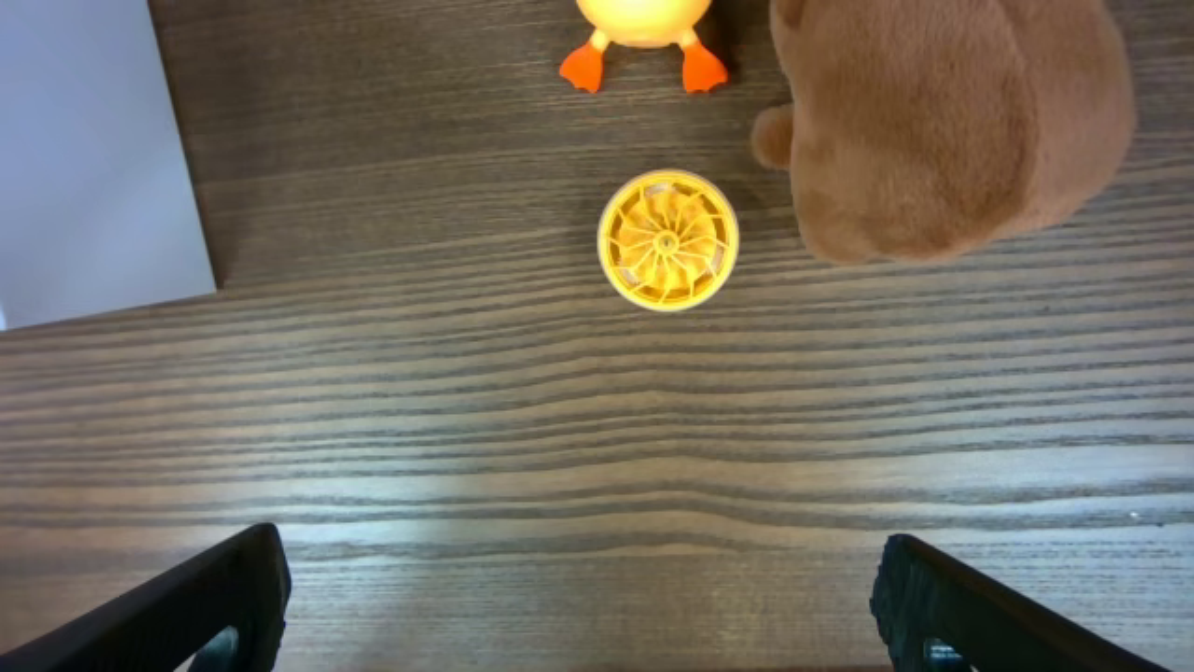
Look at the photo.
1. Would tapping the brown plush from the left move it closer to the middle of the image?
no
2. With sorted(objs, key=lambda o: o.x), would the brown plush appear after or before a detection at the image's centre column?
after
